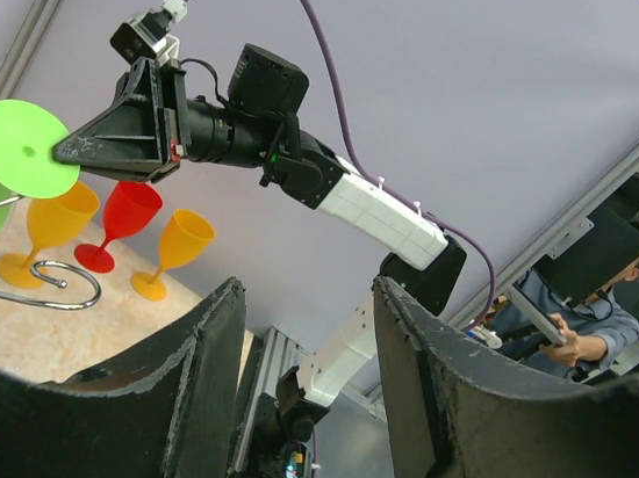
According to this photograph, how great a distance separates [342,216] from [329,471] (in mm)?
546

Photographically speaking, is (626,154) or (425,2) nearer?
(425,2)

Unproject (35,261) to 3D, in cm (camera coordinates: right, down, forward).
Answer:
(-46.3, 3.7, 72.1)

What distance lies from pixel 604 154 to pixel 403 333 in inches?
37.42

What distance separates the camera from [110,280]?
81.1 cm

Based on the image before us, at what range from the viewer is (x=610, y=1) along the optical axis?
0.76 meters

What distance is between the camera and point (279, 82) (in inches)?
16.43

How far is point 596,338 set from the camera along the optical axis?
1.21 m

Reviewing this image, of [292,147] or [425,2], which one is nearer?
[292,147]

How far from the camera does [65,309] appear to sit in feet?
2.22

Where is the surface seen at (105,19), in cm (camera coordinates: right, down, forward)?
(-39.8, -40.9, 81.5)

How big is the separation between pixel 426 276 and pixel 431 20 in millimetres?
479

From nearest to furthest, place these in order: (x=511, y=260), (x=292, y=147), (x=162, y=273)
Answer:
(x=292, y=147) < (x=162, y=273) < (x=511, y=260)

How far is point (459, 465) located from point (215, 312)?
0.06 m

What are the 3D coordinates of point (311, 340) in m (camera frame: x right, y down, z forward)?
(-0.018, 0.236, 1.065)

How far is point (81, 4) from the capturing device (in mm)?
806

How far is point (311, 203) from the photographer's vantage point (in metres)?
0.49

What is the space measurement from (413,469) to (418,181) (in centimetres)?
83.8

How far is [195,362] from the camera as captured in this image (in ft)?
0.28

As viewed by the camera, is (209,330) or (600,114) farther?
(600,114)

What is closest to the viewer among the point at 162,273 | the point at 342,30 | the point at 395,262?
the point at 395,262

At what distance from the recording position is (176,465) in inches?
2.93

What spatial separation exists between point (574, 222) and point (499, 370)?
964mm
